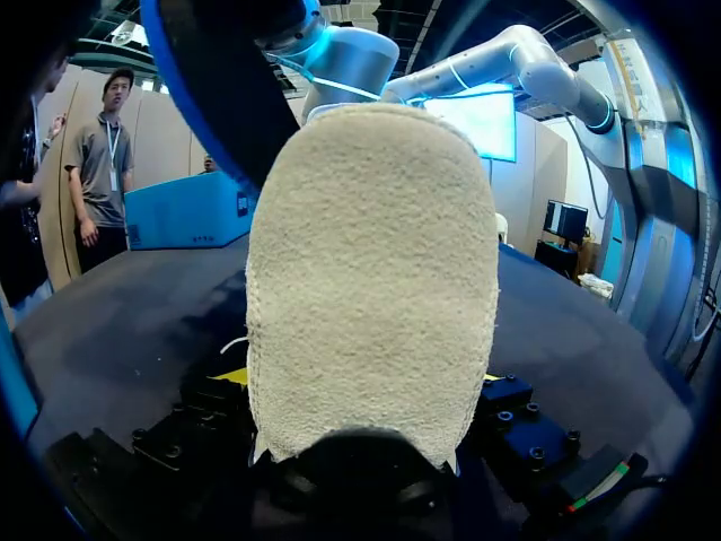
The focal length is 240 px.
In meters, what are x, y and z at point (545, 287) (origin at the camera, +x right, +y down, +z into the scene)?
(0.283, 0.024, 0.284)

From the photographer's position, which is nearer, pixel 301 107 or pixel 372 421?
pixel 372 421

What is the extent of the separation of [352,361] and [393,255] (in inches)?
0.94

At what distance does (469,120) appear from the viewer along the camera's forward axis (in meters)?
1.435

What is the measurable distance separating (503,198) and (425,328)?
2497mm

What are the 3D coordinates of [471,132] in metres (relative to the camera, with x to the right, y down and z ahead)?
(0.848, -1.058, 1.466)

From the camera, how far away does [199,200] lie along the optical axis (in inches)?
13.87

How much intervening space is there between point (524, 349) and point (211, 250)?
18.75 inches

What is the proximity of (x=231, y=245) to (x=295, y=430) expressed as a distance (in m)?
0.427

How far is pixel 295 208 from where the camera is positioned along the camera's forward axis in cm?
4.9

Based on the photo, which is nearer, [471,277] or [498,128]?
[471,277]

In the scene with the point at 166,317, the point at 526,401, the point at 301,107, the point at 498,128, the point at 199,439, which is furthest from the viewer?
the point at 301,107

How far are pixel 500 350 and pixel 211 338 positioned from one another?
0.228 m

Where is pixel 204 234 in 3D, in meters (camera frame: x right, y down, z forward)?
(-0.292, -0.070, 0.377)

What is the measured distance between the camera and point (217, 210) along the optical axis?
1.200 ft

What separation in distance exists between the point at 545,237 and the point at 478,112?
5.280 ft

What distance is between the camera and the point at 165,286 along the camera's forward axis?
8.95 inches

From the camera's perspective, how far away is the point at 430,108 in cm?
159.4

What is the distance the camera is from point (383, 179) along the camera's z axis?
0.153 feet

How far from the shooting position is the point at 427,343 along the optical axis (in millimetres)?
49

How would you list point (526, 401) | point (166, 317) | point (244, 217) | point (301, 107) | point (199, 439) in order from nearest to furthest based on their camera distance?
point (199, 439), point (526, 401), point (166, 317), point (244, 217), point (301, 107)

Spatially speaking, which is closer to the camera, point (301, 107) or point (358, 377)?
point (358, 377)

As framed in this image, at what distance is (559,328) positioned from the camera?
0.182 metres
